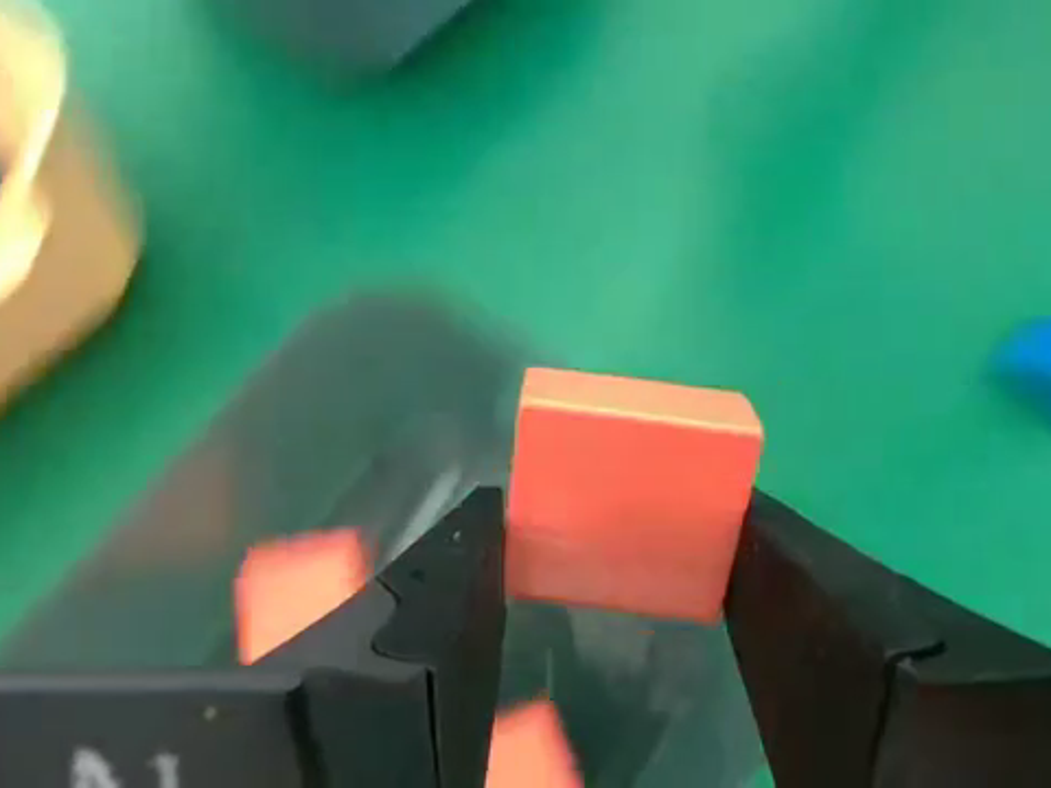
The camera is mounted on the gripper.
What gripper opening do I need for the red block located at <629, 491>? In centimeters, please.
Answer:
Around 3.0 centimeters across.
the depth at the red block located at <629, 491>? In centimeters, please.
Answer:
Depth: 9.0 centimeters.
